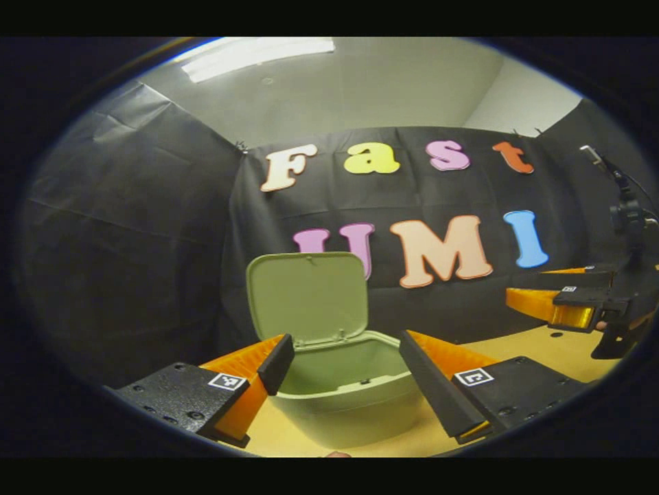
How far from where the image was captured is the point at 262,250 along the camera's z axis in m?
0.900

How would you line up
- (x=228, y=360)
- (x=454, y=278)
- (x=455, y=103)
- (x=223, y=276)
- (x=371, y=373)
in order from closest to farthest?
(x=228, y=360), (x=371, y=373), (x=454, y=278), (x=223, y=276), (x=455, y=103)

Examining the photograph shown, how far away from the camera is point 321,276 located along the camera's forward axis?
1.151 feet

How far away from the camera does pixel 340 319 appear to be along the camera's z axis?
356 mm

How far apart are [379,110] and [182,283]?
2.500 meters

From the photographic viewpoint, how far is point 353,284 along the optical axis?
1.192 ft

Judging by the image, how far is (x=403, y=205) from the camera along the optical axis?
78.0 centimetres

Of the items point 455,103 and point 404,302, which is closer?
point 404,302

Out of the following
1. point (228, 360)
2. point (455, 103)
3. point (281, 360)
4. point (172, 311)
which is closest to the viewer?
point (228, 360)

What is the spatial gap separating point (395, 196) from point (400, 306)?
478mm

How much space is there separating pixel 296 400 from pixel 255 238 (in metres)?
0.838

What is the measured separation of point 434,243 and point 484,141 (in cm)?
71.1

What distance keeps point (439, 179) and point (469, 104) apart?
215.7 centimetres

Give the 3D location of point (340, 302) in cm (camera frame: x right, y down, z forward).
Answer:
(1.7, 10.6, 35.7)

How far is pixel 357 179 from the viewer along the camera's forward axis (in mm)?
863

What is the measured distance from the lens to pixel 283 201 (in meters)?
0.919

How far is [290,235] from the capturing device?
873mm

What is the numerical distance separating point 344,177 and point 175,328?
3.082ft

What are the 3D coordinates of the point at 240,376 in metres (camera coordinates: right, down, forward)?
(-0.045, 0.071, 0.082)

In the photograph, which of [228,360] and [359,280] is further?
[359,280]

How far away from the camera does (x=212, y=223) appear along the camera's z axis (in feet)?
2.730

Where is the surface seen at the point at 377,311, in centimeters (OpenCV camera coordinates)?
(17.3, 26.5, 73.6)

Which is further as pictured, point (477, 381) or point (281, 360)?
point (281, 360)
